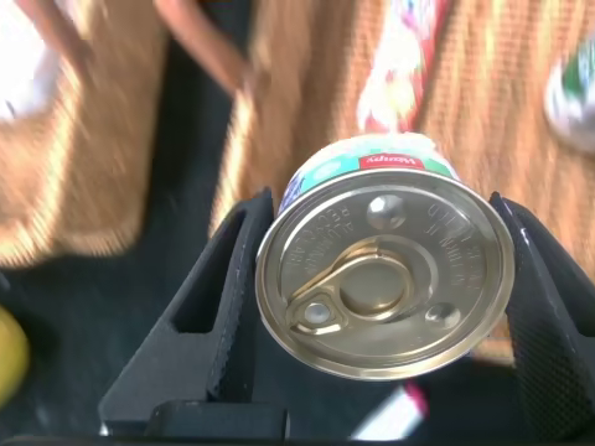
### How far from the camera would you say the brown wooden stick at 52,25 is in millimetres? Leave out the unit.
151

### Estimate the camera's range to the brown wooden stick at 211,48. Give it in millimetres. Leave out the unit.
150

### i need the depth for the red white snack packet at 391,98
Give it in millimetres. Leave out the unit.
213

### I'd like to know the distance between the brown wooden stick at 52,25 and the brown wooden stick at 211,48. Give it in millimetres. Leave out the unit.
62

